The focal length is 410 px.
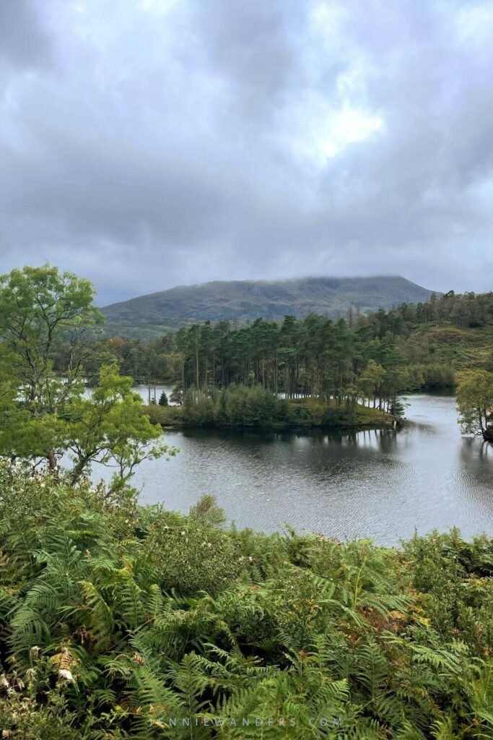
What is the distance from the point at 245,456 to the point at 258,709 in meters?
37.1

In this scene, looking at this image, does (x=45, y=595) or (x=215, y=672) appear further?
(x=45, y=595)

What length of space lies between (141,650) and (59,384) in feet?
54.0

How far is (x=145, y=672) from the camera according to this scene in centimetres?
265

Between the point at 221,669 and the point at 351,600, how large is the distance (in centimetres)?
185

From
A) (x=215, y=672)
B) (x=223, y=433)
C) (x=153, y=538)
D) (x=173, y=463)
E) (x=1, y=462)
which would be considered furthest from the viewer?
(x=223, y=433)

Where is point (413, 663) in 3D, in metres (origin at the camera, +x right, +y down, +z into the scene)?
(1.33, 2.33, 3.29)

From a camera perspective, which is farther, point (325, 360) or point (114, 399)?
point (325, 360)

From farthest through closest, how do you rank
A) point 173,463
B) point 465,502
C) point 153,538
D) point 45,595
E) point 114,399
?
1. point 173,463
2. point 465,502
3. point 114,399
4. point 153,538
5. point 45,595

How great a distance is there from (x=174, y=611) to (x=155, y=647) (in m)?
0.39

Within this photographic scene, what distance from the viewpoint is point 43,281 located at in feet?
54.5

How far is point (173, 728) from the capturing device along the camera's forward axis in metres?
2.39

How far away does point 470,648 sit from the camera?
346cm

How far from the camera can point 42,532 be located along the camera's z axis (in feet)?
13.7

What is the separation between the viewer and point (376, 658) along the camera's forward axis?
3170mm

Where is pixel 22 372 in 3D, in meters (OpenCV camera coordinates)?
(-9.25, 0.10, 17.08)

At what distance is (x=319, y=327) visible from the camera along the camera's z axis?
192 ft

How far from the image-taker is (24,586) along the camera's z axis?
11.6 feet

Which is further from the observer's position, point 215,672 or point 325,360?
point 325,360

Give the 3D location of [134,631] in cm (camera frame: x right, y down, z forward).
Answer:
(-86, 200, 317)

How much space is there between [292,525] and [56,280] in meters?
16.6

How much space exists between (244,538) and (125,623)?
12.1ft

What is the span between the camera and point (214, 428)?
2148 inches
